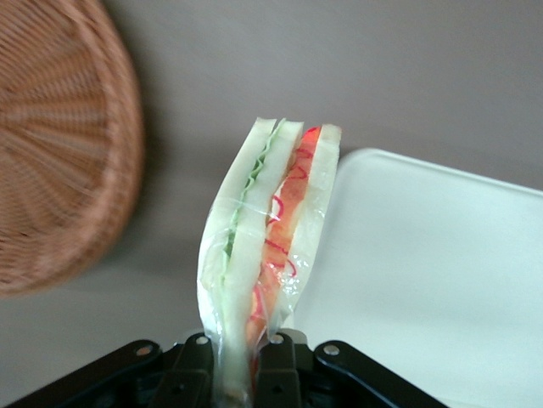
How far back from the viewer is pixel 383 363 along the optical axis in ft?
1.15

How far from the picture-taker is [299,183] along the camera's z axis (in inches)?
6.06

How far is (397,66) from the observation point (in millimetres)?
263

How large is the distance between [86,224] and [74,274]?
42 millimetres

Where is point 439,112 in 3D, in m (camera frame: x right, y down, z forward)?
(0.138, -0.080, 0.274)

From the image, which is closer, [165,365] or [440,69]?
[165,365]

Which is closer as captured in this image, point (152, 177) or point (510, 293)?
point (152, 177)

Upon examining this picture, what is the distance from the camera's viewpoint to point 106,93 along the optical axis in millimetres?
255

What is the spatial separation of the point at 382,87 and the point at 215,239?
20.7 cm

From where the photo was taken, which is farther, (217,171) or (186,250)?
(186,250)

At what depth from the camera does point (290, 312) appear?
0.432 ft

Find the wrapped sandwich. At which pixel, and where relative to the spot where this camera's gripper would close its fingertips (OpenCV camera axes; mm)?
(266, 246), offset (9, -37, -28)

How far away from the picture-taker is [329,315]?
0.33 metres

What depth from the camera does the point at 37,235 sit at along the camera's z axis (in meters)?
0.29

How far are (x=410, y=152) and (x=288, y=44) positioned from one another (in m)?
0.14

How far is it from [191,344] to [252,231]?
1.91 inches

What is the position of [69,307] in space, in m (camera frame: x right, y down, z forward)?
(-0.209, 0.101, 0.334)

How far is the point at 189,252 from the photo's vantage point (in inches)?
12.35
